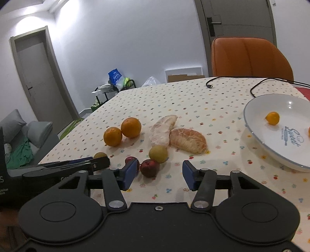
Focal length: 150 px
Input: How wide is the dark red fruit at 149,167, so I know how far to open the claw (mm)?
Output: approx. 26 millimeters
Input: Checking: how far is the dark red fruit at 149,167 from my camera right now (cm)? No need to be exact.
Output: approx. 19 centimeters
